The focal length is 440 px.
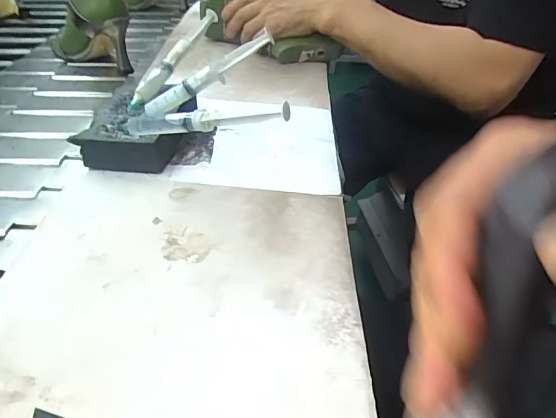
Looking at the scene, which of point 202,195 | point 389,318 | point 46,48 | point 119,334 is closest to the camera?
point 119,334

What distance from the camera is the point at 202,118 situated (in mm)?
374

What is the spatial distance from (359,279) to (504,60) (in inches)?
36.17

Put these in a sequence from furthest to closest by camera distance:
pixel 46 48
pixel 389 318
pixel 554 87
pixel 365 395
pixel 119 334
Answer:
pixel 46 48 > pixel 554 87 > pixel 389 318 > pixel 119 334 > pixel 365 395

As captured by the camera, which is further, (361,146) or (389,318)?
(361,146)

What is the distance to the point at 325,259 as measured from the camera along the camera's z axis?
328mm

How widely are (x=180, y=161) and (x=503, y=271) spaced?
1.138ft

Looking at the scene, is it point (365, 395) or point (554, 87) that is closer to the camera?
point (365, 395)

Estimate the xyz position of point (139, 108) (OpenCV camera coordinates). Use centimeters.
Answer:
(-14.2, -10.2, 44.8)

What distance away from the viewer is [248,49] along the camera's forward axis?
39.3cm

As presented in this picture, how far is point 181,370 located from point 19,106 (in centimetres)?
57.0

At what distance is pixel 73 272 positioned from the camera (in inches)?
12.47

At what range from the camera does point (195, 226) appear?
0.353 m

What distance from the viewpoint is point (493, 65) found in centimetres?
53.5

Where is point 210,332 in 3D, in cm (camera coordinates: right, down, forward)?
(-4.3, 7.8, 27.6)

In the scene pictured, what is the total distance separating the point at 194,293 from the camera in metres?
0.300

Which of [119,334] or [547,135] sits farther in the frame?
[119,334]

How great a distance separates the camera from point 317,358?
0.864ft

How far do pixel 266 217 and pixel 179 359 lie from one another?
140 millimetres

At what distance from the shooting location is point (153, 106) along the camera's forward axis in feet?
1.386

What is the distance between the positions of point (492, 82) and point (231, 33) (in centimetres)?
40.0

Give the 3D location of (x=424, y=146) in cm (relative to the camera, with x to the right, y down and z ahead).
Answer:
(27.9, -12.0, 83.8)

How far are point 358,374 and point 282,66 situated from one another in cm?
48.3
